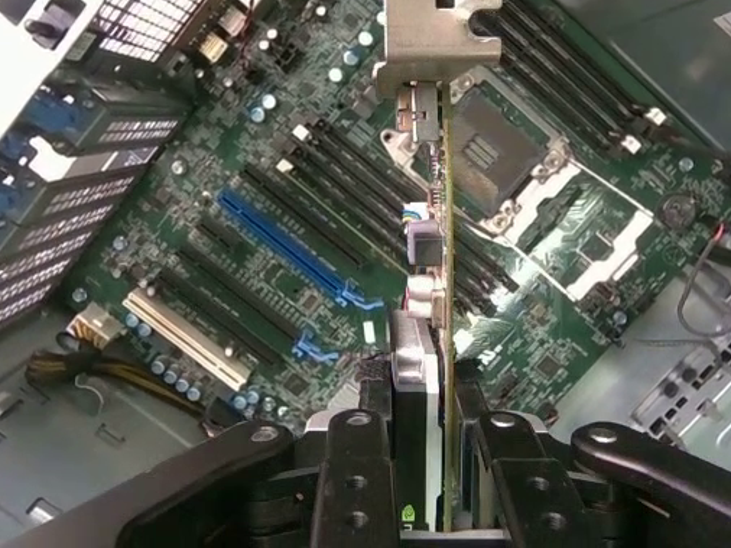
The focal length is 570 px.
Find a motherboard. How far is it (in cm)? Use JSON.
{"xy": [260, 229], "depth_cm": 33.2}
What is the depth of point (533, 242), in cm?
34.3
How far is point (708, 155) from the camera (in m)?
0.324
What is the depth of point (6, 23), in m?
0.299
